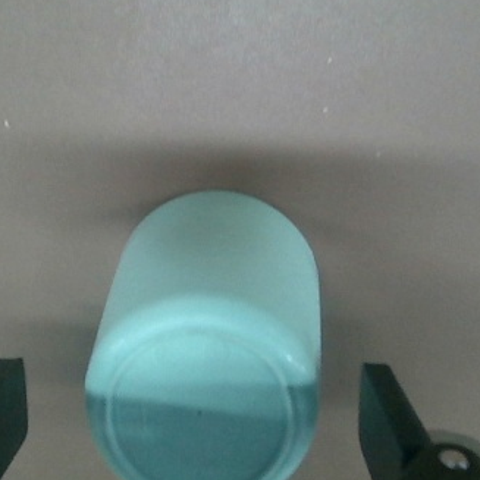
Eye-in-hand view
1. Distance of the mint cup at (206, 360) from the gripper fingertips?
1.7 inches
